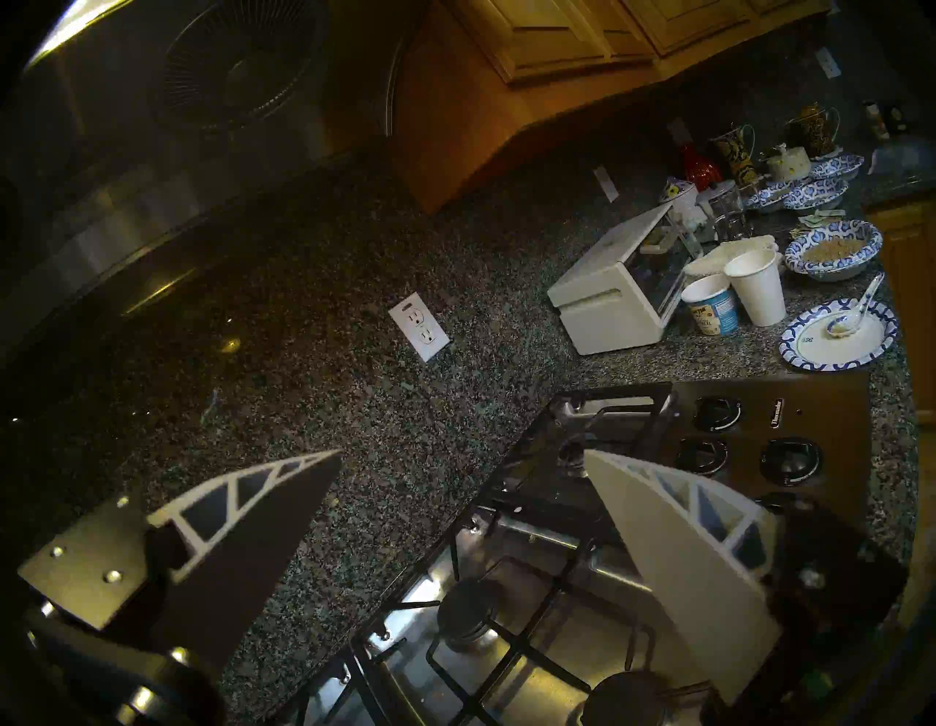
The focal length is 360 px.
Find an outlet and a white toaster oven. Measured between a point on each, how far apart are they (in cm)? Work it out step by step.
Outlet: at (414, 318), depth ≈ 64.2 cm
White toaster oven: at (615, 301), depth ≈ 69.8 cm
Gap in the image plane ≈ 39.7 cm
Depth gap = 69.8 - 64.2 = 5.6 cm
Distance = √(gap in the image plane² + depth gap²) = √(39.7² + 5.6²) = 40.1 cm
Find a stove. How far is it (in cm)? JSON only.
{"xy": [528, 618], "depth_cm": 35.9}
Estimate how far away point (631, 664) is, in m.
0.264
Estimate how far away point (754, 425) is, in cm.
38.5
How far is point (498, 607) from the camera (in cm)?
39.4
